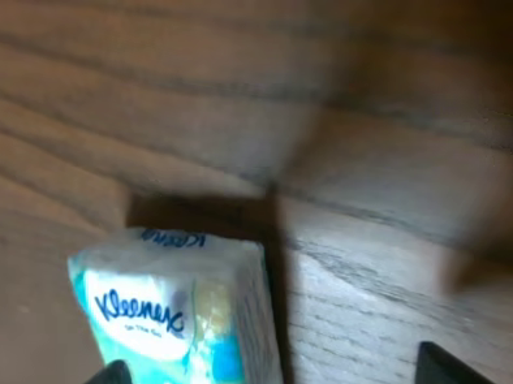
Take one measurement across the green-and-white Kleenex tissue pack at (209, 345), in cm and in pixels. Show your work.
Physical span ≈ 5.0 cm
Edge pixels: (106, 360), (273, 336)
Apparent span = √((273 - 106)² + (360 - 336)²) = 169 px
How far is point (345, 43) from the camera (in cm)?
8.8
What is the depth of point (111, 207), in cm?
13.6
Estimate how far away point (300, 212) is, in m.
0.110
